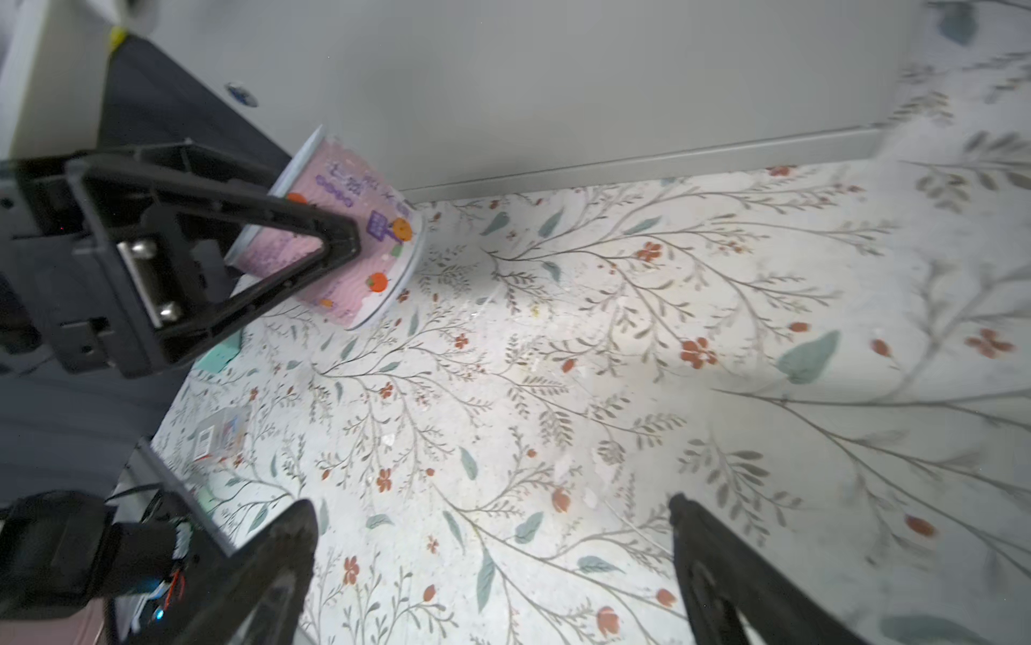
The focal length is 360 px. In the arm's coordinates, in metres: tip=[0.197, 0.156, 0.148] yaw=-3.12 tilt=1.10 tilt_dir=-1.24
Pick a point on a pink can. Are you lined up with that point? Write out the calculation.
Pink can: pixel (371, 256)
Going straight down, the gripper lands at: (622, 534)
Error right in the picture ≈ -0.057 m
Error up in the picture ≈ 0.099 m
Picture right, in the arm's axes = (cos(yaw), sin(yaw)) = (cos(-3.12), sin(-3.12)) = (-1.000, -0.022)
Picture up, in the arm's axes = (-sin(yaw), cos(yaw)) = (0.022, -1.000)
Move = error right · picture right + error up · picture up = -0.057 · (-1.000, -0.022) + 0.099 · (0.022, -1.000) = (0.059, -0.098) m
Goal = tip + move = (0.197, 0.156) + (0.059, -0.098) = (0.256, 0.058) m
Distance to move = √(0.059² + (-0.098)²) = 0.114 m
Lined up (within 0.02 m)? 0.114 ≥ 0.02, so no
